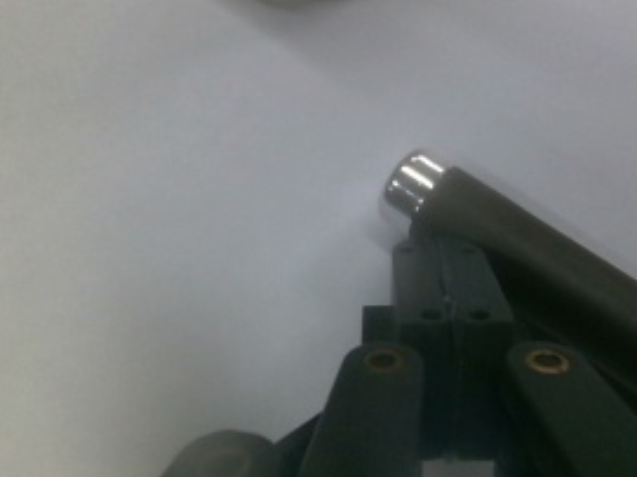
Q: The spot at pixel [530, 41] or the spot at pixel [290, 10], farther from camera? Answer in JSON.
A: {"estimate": "spot at pixel [290, 10]"}
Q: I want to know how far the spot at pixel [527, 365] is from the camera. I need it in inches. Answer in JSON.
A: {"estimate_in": 2.5}
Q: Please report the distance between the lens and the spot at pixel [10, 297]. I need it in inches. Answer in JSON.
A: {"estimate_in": 5.6}
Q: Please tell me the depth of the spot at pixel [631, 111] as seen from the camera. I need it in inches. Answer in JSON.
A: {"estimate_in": 4.8}
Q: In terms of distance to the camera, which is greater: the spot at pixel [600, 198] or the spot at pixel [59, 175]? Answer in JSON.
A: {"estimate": "spot at pixel [59, 175]"}
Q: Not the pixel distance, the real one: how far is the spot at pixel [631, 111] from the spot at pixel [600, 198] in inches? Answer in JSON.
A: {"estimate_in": 1.1}
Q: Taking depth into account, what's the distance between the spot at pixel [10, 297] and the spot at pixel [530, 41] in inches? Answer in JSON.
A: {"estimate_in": 6.1}
